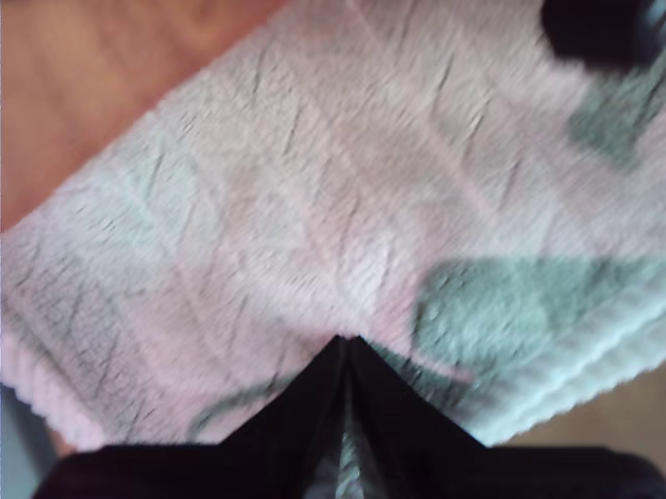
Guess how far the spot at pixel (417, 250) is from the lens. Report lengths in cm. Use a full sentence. The camera is separated from the spot at pixel (417, 250) by 12.9 centimeters.
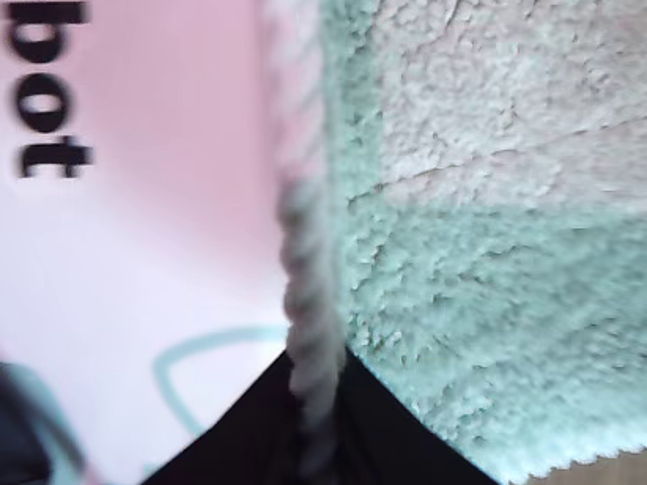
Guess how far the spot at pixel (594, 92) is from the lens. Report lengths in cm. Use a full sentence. The camera is separated from the spot at pixel (594, 92) by 16.3 centimeters.
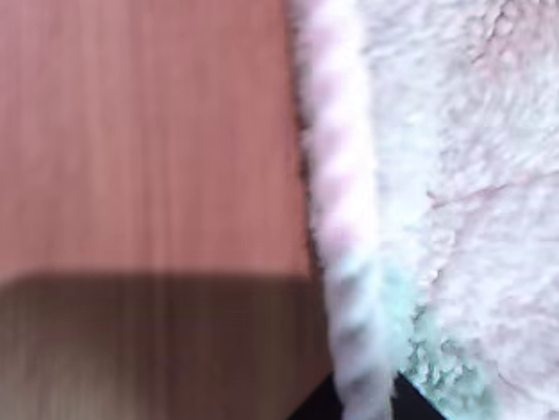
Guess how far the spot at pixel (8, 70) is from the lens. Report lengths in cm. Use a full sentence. The camera is separated from the spot at pixel (8, 70) by 12.9 centimeters.
